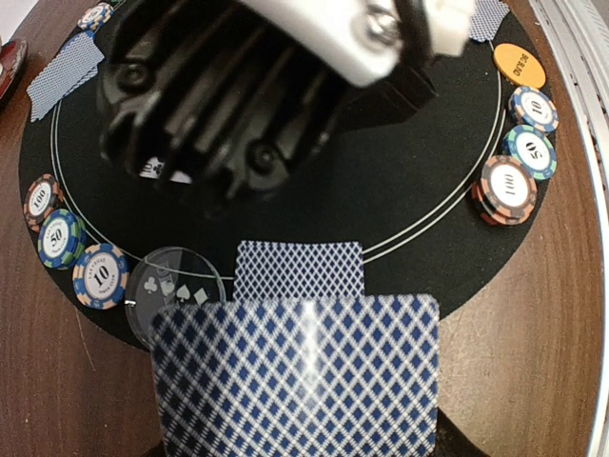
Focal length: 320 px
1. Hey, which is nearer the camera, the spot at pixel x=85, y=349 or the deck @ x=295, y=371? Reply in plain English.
Closer: the deck @ x=295, y=371
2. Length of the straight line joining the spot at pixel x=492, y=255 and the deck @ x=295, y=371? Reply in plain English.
Looks like 5.9 inches.
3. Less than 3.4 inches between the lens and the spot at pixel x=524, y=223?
no
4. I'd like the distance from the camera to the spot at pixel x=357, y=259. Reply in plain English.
It's roughly 6.4 inches from the lens.
